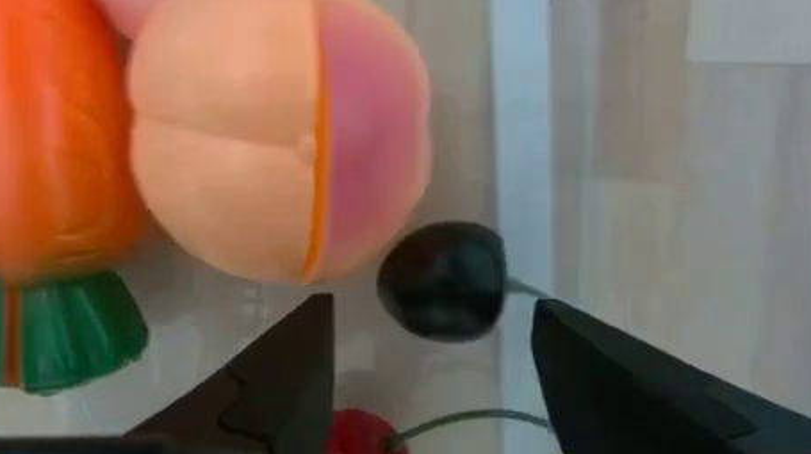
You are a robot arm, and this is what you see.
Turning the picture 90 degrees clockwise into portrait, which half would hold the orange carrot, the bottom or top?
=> top
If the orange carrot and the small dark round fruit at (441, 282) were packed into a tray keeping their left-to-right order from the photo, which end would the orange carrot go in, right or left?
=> left
